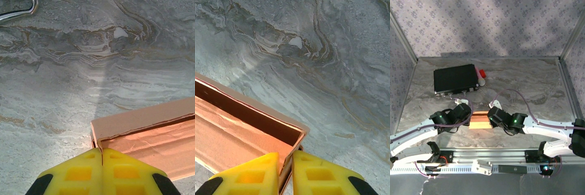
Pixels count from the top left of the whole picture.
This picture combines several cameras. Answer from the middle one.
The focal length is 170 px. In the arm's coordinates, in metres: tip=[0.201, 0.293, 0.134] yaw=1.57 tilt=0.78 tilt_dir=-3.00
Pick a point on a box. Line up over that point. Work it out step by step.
Box: at (211, 122)
Going straight down, the gripper lands at: (297, 156)
Error right in the picture ≈ -0.055 m
Error up in the picture ≈ 0.025 m
Picture right, in the arm's axes = (cos(yaw), sin(yaw)) = (cos(1.57), sin(1.57)) = (0.001, 1.000)
Picture up, in the arm's axes = (-sin(yaw), cos(yaw)) = (-1.000, 0.001)
Move = error right * picture right + error up * picture up = -0.055 * (0.001, 1.000) + 0.025 * (-1.000, 0.001) = (-0.025, -0.055) m
Goal = tip + move = (0.201, 0.293) + (-0.025, -0.055) = (0.176, 0.238) m
Distance to move = sqrt((-0.025)^2 + (-0.055)^2) = 0.060 m
Lined up to begin with (within 0.02 m)? 0.060 >= 0.02, so no
